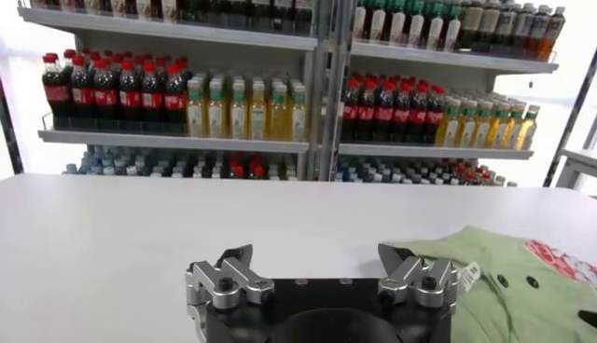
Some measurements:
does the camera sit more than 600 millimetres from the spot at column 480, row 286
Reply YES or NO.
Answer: NO
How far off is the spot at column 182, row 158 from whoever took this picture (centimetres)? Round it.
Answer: 129 centimetres
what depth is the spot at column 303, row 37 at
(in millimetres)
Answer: 1017 millimetres
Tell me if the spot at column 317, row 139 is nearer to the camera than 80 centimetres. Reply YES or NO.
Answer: NO
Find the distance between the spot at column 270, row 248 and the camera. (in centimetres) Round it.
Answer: 41 centimetres
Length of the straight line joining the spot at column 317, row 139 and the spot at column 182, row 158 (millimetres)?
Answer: 597 millimetres
